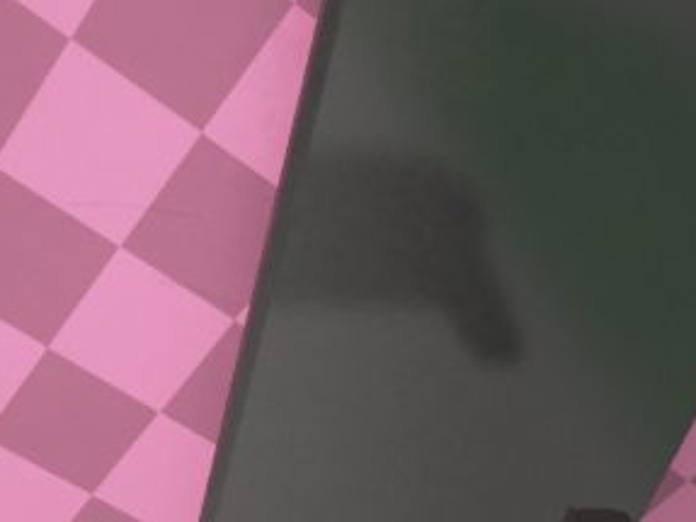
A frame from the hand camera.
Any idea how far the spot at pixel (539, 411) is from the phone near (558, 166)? approximately 1.5 inches
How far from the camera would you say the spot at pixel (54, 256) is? approximately 5.1 inches
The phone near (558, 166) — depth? approximately 4.9 inches
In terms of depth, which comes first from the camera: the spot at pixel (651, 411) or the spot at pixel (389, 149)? the spot at pixel (389, 149)
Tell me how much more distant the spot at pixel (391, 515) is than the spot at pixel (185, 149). approximately 0.8 inches
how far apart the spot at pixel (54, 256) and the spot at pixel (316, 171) approximately 1.6 inches
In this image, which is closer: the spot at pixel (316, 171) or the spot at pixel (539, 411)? the spot at pixel (316, 171)
